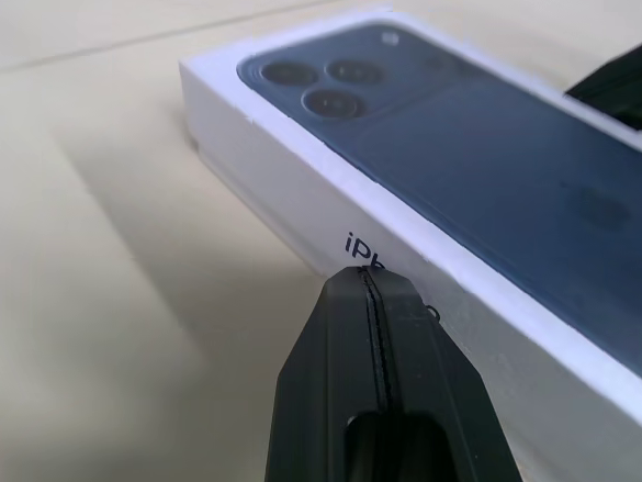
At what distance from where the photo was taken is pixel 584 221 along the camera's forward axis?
0.10 metres

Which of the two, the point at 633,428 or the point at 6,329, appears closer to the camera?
the point at 633,428

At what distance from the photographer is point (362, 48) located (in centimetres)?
13.7

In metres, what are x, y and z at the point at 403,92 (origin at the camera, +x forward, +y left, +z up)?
(0.125, -0.024, 0.043)

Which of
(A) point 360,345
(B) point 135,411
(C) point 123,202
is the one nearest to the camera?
(A) point 360,345

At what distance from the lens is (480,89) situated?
0.14 meters

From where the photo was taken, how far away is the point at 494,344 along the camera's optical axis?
84 millimetres

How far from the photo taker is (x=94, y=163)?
0.13 metres

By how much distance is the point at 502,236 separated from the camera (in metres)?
0.09

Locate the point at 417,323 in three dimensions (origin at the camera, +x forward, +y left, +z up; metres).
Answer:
(0.075, -0.017, -0.014)

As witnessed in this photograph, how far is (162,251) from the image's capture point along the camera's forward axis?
0.380 feet

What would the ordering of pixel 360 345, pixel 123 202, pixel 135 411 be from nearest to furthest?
pixel 360 345, pixel 135 411, pixel 123 202

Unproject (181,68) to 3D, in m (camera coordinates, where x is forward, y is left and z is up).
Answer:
(0.124, 0.040, 0.050)

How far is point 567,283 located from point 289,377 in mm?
60

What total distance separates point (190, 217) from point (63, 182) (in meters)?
0.04

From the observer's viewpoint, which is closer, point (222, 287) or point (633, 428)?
point (633, 428)

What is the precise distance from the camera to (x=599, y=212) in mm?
102

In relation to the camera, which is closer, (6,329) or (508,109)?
(6,329)

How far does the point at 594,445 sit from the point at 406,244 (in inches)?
2.00

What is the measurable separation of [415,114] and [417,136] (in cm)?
1.0

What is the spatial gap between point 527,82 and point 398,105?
54 millimetres

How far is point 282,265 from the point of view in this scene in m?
0.12
